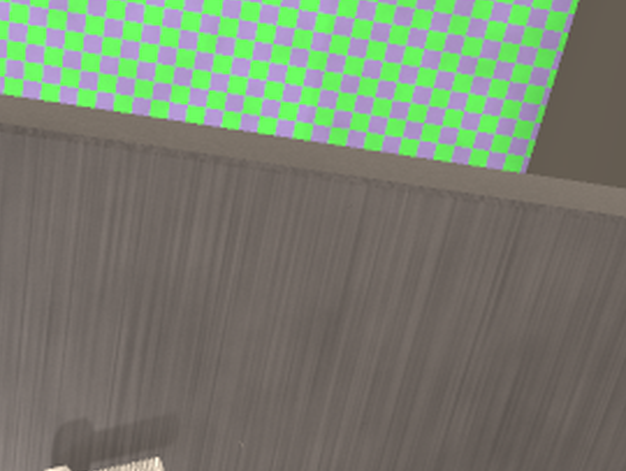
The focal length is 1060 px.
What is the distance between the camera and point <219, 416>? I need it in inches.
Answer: 12.8in
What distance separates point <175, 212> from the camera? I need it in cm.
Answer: 29.7cm
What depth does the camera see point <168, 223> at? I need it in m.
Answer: 0.298m
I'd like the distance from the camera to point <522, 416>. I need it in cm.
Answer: 33.4cm
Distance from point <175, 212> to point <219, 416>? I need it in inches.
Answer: 2.7in
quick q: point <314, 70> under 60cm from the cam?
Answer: no
